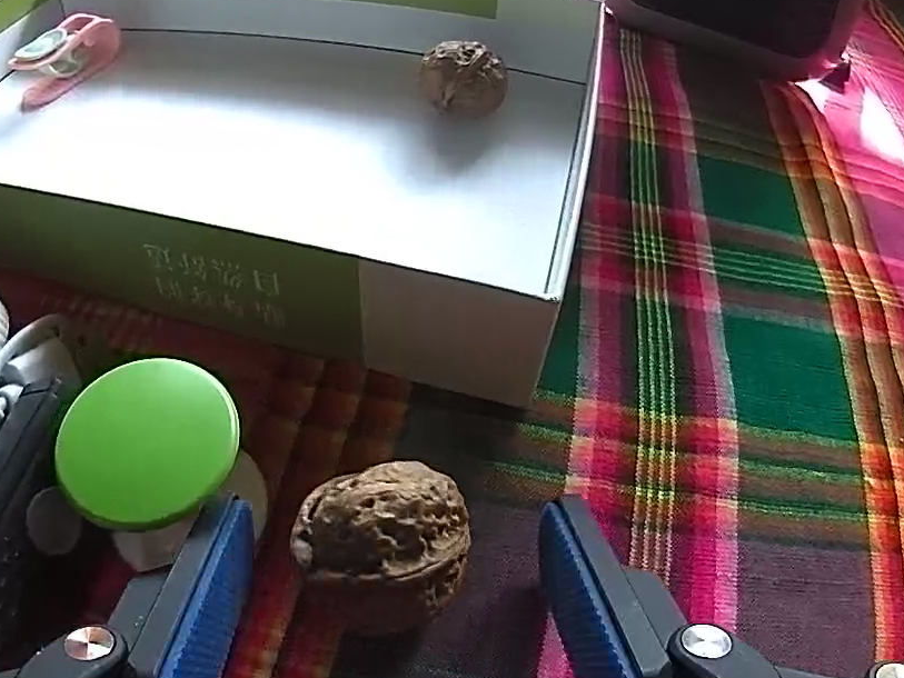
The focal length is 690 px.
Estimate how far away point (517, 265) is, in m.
0.171
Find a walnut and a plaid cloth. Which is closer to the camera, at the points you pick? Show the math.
Walnut: pixel (379, 542), depth ≈ 10.2 cm
Plaid cloth: pixel (854, 387), depth ≈ 14.9 cm
Comparison: 10.2 < 14.9
Closer: walnut
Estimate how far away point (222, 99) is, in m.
0.224
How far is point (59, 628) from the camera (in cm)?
11.2
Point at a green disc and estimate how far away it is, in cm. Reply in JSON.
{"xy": [150, 437], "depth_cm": 10.8}
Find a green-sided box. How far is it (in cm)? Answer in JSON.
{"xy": [256, 171], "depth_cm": 19.7}
